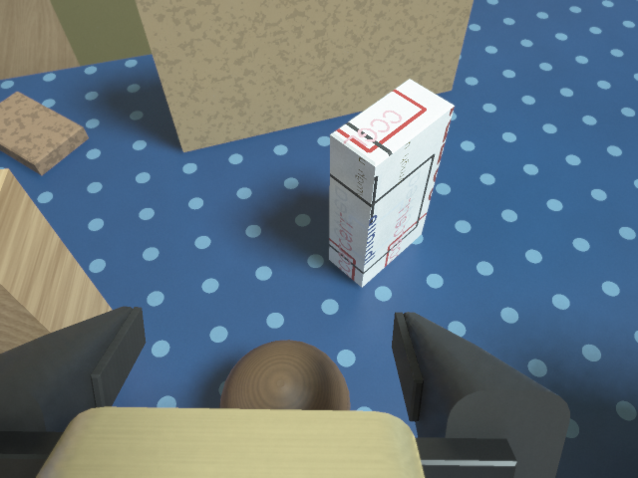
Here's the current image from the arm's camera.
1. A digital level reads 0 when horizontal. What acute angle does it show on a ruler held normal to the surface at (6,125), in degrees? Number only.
90
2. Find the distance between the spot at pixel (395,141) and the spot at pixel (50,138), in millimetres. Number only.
187
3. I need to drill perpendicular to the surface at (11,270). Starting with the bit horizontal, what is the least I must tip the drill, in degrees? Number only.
0
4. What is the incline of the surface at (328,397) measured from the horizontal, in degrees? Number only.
43
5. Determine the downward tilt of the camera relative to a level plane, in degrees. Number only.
55
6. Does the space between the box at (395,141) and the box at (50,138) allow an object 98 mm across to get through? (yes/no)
yes
